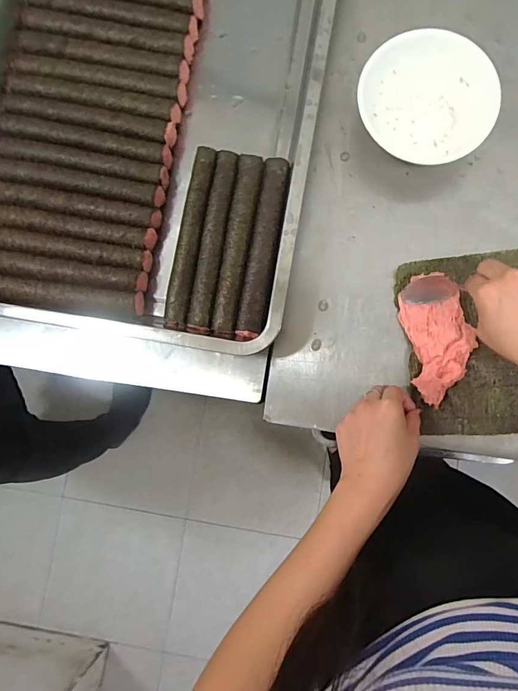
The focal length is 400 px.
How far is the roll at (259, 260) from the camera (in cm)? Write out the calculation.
Edges: (279, 157), (248, 340)
Actual size ≈ 20.8 cm
Size in pixels = √((279 − 248)² + (340 − 157)²) = 186 px
Distance = focal length × actual size ÷ size in pixels = 400 × 20.8 ÷ 186 = 44.7 cm
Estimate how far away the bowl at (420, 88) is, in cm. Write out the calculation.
Edges: (356, 97), (501, 97)
Actual size ≈ 16.0 cm
Size in pixels = 501 − 356 = 145 px
Distance = focal length × actual size ÷ size in pixels = 400 × 16.0 ÷ 145 = 44.1 cm
